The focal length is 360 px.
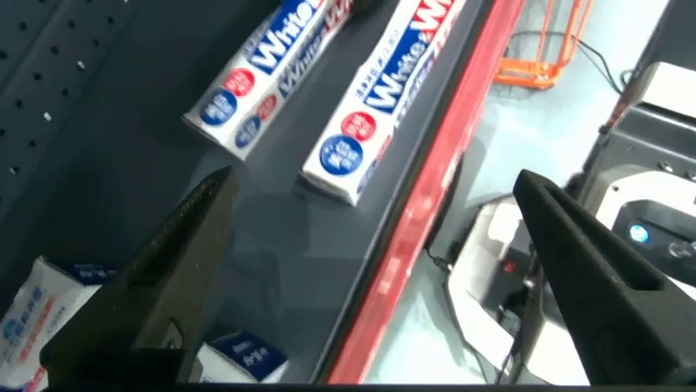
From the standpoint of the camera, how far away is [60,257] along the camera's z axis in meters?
0.288

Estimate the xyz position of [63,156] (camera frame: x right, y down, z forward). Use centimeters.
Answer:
(-24.7, -3.7, 30.5)

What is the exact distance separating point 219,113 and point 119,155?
0.115 metres

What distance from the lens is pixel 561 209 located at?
0.101m

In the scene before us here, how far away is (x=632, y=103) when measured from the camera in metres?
0.400

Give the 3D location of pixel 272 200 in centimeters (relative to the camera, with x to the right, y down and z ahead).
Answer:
(-6.0, 0.1, 28.1)

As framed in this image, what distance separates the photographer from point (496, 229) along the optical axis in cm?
91.7

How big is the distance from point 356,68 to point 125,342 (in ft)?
0.886

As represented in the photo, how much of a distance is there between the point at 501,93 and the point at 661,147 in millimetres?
776

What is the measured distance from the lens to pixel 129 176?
0.295m

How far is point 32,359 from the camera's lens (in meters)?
0.209

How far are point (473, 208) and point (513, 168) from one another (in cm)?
18.1

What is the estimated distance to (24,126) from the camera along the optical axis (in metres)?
0.289

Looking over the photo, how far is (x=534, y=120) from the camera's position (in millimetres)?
1100

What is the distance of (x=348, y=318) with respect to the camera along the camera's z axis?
264mm

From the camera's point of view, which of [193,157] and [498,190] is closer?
[193,157]

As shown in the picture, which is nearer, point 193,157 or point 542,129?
point 193,157

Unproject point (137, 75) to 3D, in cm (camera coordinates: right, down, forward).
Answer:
(-18.7, -10.9, 31.4)

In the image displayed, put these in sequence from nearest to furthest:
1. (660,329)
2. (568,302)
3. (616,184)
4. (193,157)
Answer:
(660,329), (568,302), (193,157), (616,184)

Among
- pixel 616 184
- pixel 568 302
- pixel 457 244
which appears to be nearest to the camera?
pixel 568 302

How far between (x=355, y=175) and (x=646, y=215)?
349 millimetres

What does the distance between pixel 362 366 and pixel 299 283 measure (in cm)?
7.6

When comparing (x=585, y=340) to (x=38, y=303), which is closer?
(x=585, y=340)
